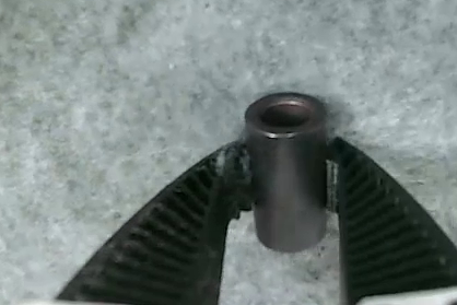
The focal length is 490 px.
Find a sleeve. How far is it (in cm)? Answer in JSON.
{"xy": [286, 176], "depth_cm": 10.6}
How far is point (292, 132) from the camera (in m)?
0.101
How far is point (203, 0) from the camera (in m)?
0.103
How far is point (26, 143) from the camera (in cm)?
12.1
